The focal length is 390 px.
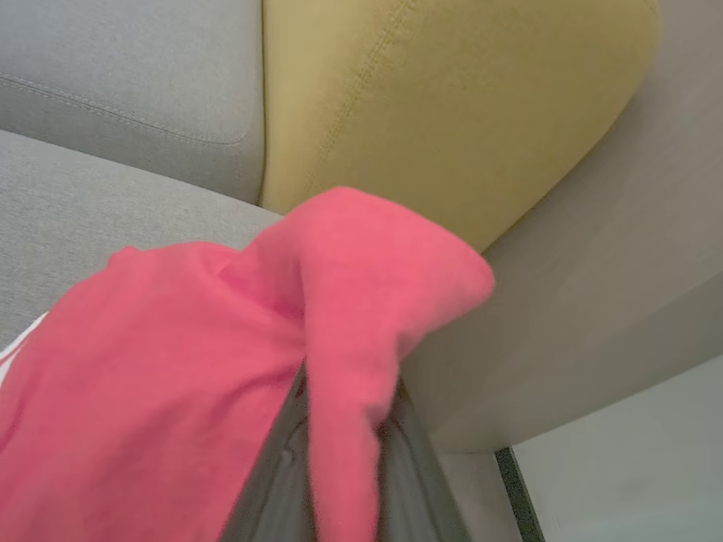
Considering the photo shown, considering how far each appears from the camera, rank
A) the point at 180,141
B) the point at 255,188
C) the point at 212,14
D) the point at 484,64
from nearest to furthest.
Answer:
1. the point at 484,64
2. the point at 180,141
3. the point at 255,188
4. the point at 212,14

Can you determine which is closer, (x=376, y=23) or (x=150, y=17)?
(x=376, y=23)

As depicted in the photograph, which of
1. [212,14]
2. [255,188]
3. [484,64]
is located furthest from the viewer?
[212,14]

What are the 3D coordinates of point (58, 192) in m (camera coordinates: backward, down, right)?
(-0.276, -0.058, -0.220)

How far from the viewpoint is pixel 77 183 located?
29.2 cm

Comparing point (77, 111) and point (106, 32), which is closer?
point (77, 111)

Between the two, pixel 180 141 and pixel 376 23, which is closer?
pixel 376 23

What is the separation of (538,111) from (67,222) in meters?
0.406

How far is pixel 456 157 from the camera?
0.417 meters

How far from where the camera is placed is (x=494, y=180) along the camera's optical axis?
44.4 centimetres

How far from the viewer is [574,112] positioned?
1.291 ft

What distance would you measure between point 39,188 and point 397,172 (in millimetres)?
312

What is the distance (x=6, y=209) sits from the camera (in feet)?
0.793

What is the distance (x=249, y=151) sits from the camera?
50.3 cm

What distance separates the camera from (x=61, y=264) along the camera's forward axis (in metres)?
0.234

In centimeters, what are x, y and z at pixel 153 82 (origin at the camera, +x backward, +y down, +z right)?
(-45.1, -21.6, -23.8)

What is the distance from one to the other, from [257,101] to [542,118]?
0.389m

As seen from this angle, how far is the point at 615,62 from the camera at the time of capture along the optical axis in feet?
1.202

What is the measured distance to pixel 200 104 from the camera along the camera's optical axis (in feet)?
1.586

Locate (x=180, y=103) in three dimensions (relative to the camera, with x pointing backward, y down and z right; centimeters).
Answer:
(-46.0, -19.5, -21.1)

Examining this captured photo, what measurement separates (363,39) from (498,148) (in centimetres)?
16.6

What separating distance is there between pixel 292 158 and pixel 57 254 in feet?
0.970

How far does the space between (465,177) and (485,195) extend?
39 millimetres
